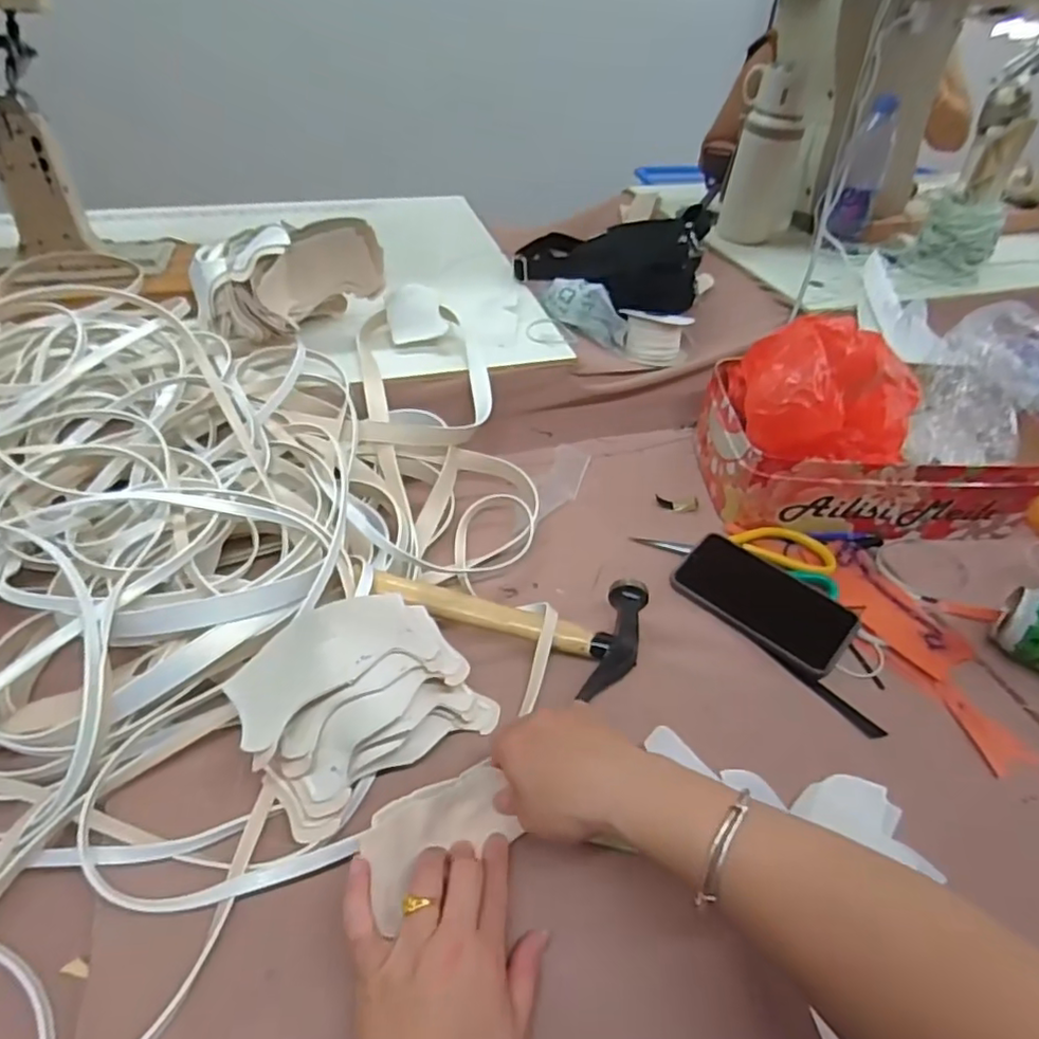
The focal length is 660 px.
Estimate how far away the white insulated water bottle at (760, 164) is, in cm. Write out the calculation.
Endpoints: (784, 63), (749, 245)
Physical size: about 27.8 cm
Size in pixels = sqrt((784 - 749)^2 + (245 - 63)^2) = 185 px
Depth = focal length * physical size / size in pixels = 660 * 27.8 / 185 = 99.2 cm
